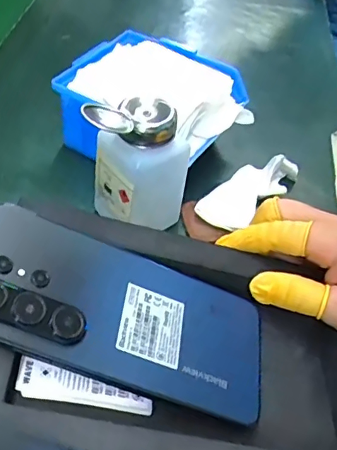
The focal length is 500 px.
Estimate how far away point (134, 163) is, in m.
0.330
